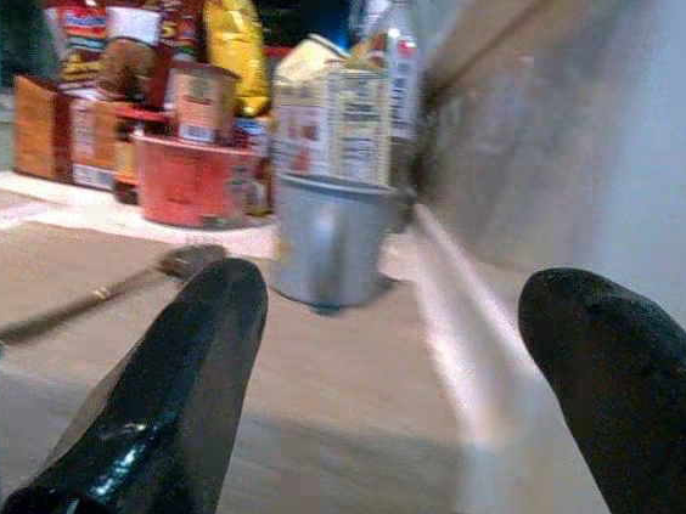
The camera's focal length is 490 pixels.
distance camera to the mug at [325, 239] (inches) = 11.8
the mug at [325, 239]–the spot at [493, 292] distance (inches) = 4.1
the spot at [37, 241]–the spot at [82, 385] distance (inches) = 8.7
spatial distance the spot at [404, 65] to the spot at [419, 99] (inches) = 1.7
